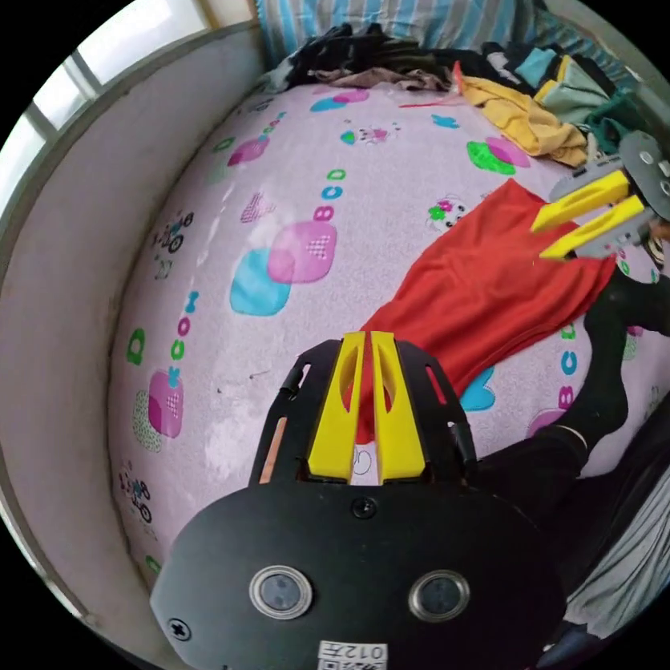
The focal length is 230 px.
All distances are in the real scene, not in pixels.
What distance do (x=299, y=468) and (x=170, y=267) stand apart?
54.6 cm

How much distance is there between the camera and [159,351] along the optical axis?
1.245 feet

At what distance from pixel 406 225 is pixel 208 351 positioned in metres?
0.378

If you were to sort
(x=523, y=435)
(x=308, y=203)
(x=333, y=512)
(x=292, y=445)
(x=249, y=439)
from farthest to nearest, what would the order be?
(x=308, y=203) → (x=249, y=439) → (x=523, y=435) → (x=292, y=445) → (x=333, y=512)

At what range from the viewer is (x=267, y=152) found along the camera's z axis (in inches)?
17.41

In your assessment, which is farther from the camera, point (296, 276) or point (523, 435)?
point (296, 276)

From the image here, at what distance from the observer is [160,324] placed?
0.393 metres

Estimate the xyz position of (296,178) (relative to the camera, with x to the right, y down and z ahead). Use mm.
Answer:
(-84, -316, 393)

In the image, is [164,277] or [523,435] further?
[164,277]

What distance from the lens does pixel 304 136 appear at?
431mm

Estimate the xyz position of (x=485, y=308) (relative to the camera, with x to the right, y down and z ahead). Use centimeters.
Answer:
(18.9, -3.4, 24.5)

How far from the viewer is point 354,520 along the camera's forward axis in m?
0.043

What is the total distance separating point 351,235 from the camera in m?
0.333

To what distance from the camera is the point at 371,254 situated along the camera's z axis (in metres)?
0.318

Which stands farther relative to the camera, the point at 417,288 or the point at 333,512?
the point at 417,288

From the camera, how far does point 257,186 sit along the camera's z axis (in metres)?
0.414

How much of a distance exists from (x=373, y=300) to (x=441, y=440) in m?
0.251

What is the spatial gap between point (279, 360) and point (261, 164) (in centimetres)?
46.1

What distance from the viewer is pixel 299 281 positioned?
335 mm

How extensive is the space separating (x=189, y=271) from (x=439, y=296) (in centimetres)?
46.1

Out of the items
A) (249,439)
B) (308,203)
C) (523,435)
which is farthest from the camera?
(308,203)

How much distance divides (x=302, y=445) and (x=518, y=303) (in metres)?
0.320

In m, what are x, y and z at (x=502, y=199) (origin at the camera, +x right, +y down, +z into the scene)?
(0.288, -0.241, 0.283)
